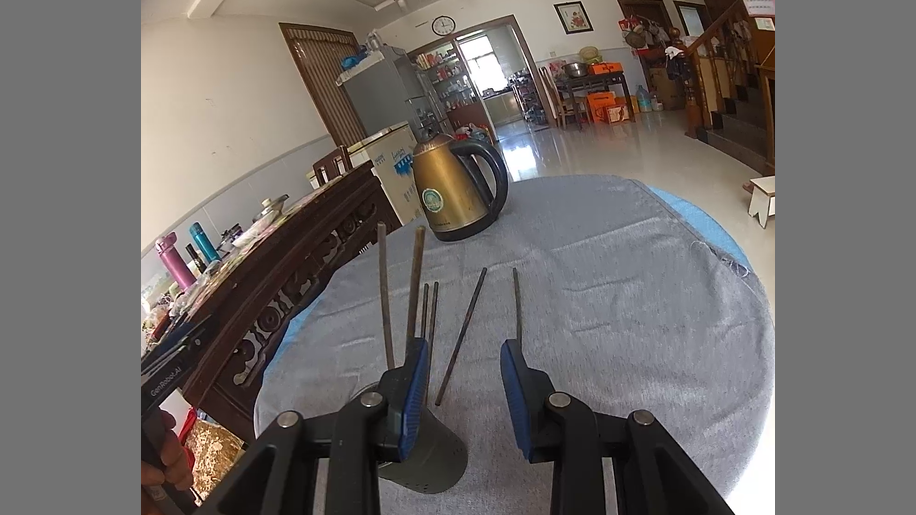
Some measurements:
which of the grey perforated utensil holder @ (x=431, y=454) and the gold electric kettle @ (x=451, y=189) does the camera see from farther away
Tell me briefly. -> My answer is the gold electric kettle.
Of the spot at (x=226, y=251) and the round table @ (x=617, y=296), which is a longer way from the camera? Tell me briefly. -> The spot at (x=226, y=251) is more distant.
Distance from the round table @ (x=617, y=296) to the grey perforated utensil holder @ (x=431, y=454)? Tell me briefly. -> About 27.6cm.
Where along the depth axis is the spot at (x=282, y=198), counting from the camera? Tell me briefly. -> It's about 96.5cm away.
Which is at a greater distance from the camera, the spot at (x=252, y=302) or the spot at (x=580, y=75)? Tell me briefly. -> The spot at (x=580, y=75) is the farther one.
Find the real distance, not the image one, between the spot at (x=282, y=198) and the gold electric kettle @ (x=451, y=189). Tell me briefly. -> That's roughly 81.1cm.
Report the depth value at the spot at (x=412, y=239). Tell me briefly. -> It's 71.0cm away.
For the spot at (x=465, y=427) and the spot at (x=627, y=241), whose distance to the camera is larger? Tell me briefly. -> The more distant is the spot at (x=627, y=241).
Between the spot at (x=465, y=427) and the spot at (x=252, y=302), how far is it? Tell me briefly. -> Close to 52.0cm.
